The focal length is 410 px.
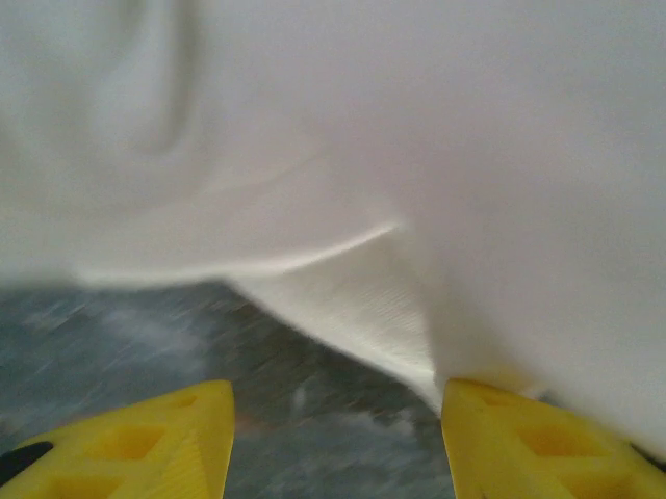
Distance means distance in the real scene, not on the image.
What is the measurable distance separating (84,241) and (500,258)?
0.326ft

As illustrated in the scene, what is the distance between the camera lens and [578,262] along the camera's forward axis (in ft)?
0.306

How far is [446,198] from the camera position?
93 mm

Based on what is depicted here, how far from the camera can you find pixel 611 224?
3.62 inches

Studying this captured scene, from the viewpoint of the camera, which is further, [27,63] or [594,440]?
[27,63]

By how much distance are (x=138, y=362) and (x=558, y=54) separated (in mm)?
124

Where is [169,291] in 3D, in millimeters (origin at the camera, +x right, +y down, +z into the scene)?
(-42, 11, 101)

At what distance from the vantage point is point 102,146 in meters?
0.094

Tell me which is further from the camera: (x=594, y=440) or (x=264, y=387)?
(x=264, y=387)

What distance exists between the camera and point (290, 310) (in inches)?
3.89

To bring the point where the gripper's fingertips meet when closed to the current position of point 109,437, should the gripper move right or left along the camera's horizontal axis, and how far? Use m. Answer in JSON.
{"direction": "left", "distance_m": 0.039}

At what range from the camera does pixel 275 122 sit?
9.2 centimetres

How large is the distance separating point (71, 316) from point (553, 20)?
13.4 cm

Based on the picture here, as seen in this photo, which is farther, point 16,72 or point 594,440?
point 16,72

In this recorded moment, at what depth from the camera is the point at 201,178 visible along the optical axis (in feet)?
0.310

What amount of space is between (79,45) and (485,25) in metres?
0.091

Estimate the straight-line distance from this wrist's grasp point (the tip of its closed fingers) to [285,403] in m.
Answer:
0.018

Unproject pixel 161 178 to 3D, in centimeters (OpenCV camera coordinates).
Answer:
(-4.1, -1.6, 9.4)

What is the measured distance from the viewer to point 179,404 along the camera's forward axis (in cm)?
7.8

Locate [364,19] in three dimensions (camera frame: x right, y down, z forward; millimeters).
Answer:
(6, -50, 88)

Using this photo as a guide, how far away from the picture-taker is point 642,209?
91 millimetres

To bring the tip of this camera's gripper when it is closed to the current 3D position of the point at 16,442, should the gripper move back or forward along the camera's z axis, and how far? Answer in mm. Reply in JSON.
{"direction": "forward", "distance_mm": 18}

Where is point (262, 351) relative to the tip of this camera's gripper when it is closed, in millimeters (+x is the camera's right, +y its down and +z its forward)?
(-19, -9, 9)

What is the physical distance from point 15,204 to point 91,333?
0.119 ft

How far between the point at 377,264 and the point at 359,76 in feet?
0.140
